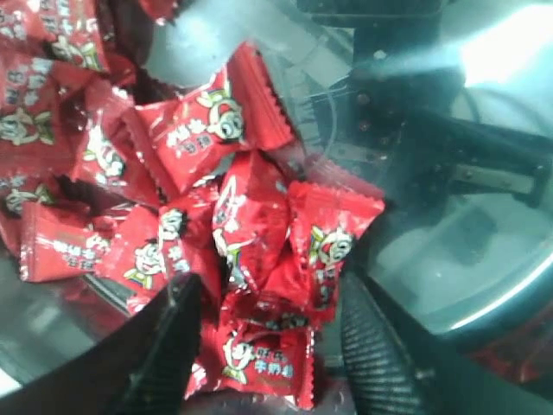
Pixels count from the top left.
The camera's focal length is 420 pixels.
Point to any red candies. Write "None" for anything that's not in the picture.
<234, 216>

